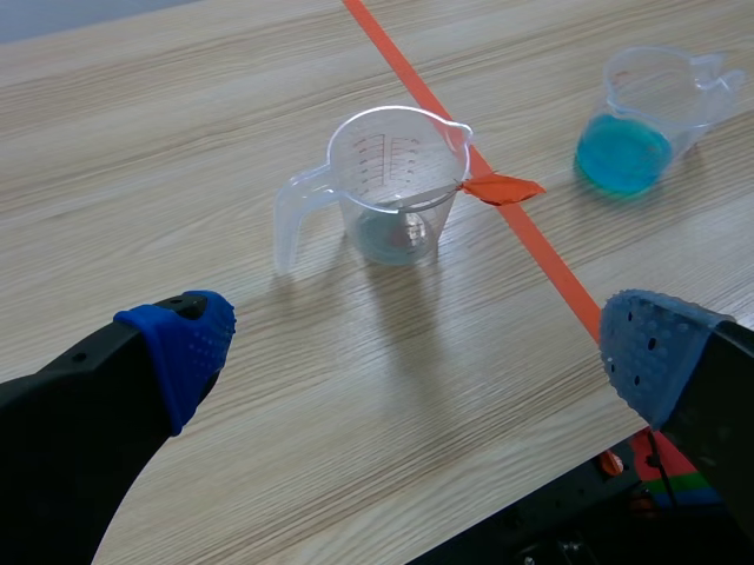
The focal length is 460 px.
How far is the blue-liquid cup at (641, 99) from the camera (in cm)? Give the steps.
Real span ≈ 9.4 cm
Endpoints: (608, 61), (687, 150)
Span in pixels = √((687 − 608)² + (150 − 61)²) = 119 px
Distance = focal length × real span / span in pixels = 460 × 9.4 / 119 = 36.3 cm
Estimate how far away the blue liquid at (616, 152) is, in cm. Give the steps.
Real span ≈ 7.2 cm
Endpoints: (582, 136), (660, 174)
Span in pixels = √((660 − 582)² + (174 − 136)²) = 87 px
Distance = focal length × real span / span in pixels = 460 × 7.2 / 87 = 38.1 cm
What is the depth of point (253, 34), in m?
0.510
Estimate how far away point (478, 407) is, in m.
0.323
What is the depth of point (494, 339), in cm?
34.6
